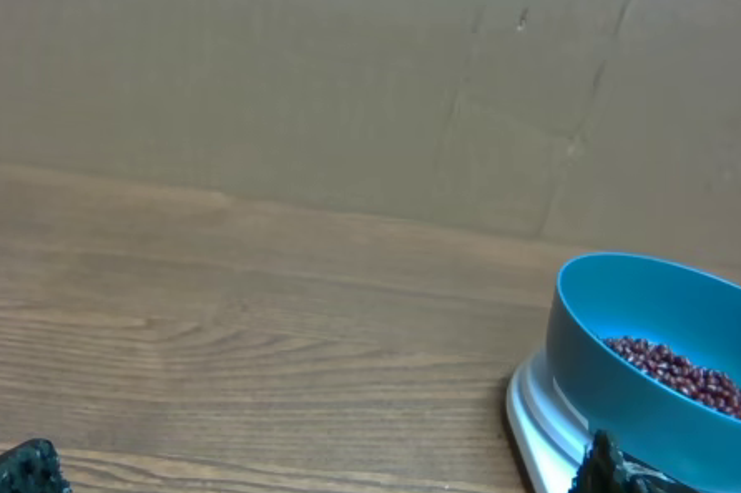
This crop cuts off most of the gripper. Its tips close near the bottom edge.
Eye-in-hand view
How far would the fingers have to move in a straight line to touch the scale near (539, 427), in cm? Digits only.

26.6

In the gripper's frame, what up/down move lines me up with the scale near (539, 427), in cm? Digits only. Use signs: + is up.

-14.9

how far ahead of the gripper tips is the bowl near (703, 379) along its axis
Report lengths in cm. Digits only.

21.5

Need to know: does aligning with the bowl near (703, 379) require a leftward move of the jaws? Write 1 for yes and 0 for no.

0

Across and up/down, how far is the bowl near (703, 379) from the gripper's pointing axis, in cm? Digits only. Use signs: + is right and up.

24.4, -13.9

